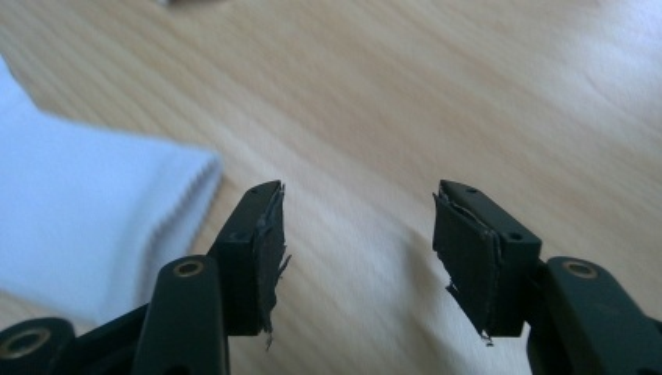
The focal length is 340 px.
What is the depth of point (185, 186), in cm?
12.2
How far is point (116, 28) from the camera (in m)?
0.180
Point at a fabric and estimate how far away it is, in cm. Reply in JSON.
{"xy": [106, 191], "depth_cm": 13.4}
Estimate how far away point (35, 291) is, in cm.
12.2
